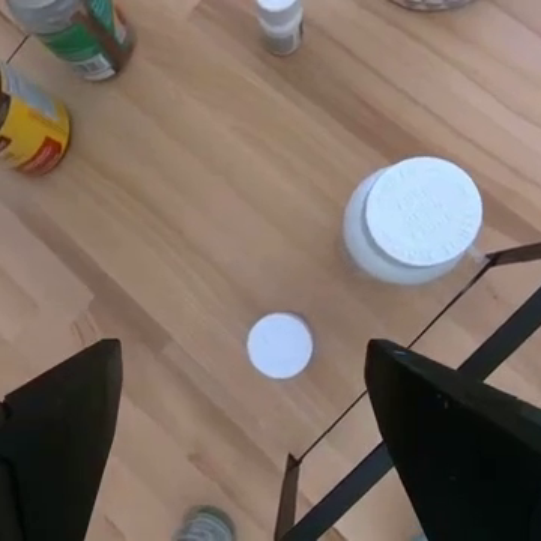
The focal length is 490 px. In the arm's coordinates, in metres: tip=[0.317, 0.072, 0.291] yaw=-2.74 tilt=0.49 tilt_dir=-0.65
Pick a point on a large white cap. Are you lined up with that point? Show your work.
Large white cap: at (278, 337)
Going straight down, the gripper lands at: (303, 326)
Offset right in the picture ≈ -0.015 m
Offset up in the picture ≈ -0.007 m
Picture right, in the arm's axes = (cos(yaw), sin(yaw)) = (cos(-2.74), sin(-2.74)) = (-0.920, -0.391)
Picture up, in the arm's axes = (-sin(yaw), cos(yaw)) = (0.391, -0.920)
Move = offset right · picture right + offset up · picture up = -0.015 · (-0.920, -0.391) + (-0.007) · (0.391, -0.920) = (0.011, 0.012) m
Goal = tip + move = (0.317, 0.072) + (0.011, 0.012) = (0.328, 0.084) m
Length of the move = √(0.011² + 0.012²) = 0.016 m
Lined up (within 0.02 m)? 0.016 < 0.02, so yes
